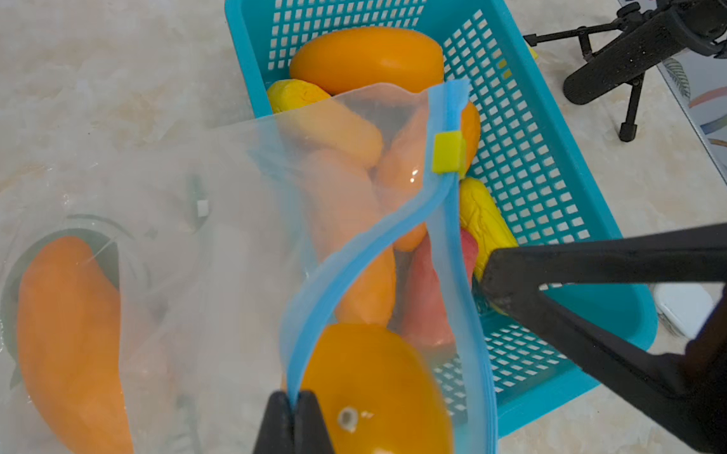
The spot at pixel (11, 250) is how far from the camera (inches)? About 11.6 in
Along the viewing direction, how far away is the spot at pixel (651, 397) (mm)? About 140 mm
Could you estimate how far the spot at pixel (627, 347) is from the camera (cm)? About 14.3 cm
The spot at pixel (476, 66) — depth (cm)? About 43.2 cm
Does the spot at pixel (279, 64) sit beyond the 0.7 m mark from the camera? No
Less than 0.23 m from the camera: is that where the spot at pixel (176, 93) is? No
